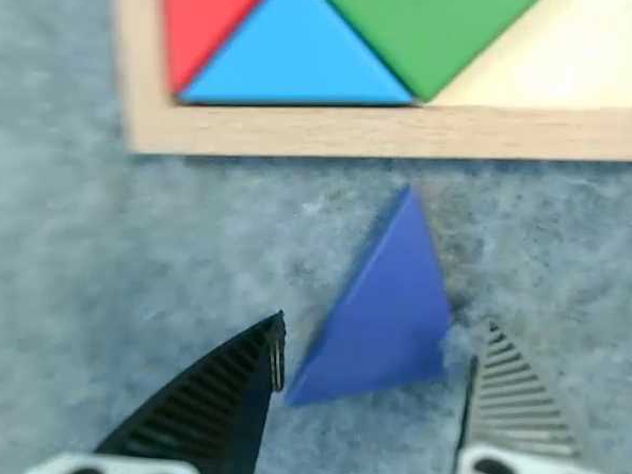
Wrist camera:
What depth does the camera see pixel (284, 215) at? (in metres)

I'd estimate 0.121 m.

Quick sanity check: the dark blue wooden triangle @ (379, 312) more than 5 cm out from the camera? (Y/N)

Y

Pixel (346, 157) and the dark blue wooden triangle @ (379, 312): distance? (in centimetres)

approx 3.9 cm

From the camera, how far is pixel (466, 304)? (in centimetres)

Approximately 12.3 cm.

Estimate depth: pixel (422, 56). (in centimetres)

Roughly 9.4 cm.

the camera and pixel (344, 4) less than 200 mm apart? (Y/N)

Y

